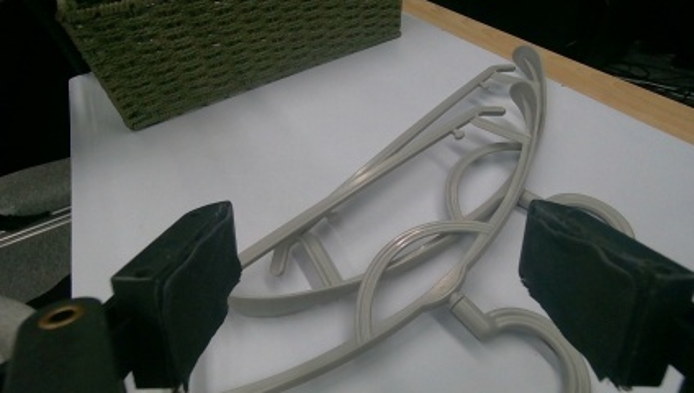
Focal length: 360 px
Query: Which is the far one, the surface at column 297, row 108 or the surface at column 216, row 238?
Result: Farther: the surface at column 297, row 108
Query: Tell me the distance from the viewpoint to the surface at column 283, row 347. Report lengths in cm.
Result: About 21.6 cm from the camera.
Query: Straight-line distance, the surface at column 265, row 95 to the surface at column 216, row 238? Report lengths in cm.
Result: Estimated: 37.4 cm.
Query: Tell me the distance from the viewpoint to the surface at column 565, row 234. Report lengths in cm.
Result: Looks like 7.2 cm.
